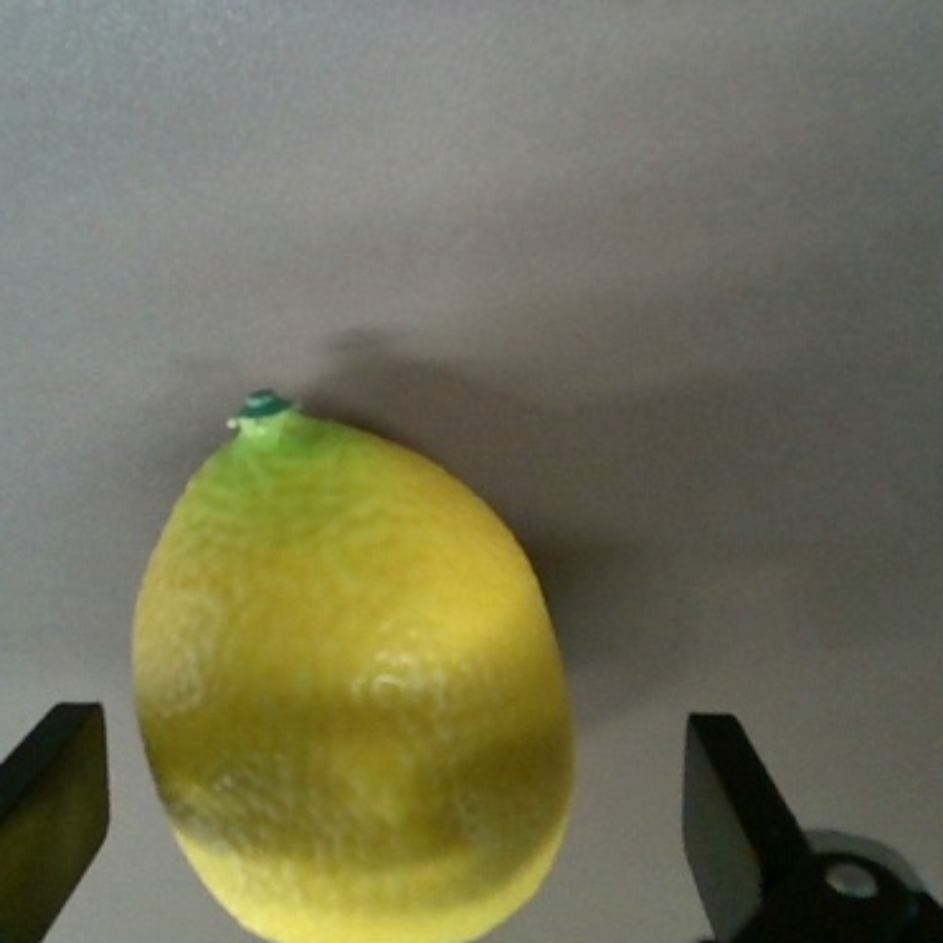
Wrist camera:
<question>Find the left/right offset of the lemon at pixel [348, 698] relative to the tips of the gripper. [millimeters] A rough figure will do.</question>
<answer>3 millimeters left.</answer>
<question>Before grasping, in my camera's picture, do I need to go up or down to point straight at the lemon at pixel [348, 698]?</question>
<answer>Up.</answer>
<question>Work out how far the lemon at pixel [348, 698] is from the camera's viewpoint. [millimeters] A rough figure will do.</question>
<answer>120 millimeters.</answer>
